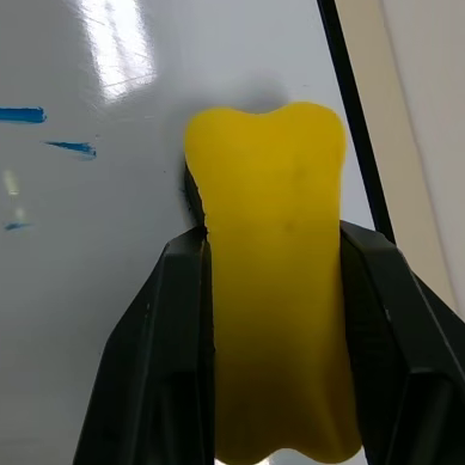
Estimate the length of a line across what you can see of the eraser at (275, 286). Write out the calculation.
True span: about 6.1 cm
Edge pixels: (263, 114), (288, 447)
Span in pixels = sqrt((288 - 263)^2 + (447 - 114)^2) = 334 px
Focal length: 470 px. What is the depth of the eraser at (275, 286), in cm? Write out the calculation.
Depth = focal length * true span / span in pixels = 470 * 6.1 / 334 = 8.6 cm
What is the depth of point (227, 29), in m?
0.104
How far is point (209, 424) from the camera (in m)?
0.068
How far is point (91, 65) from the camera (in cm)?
9.5
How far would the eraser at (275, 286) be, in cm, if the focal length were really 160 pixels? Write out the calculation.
Depth = focal length * true span / span in pixels = 160 * 6.1 / 334 = 2.9 cm
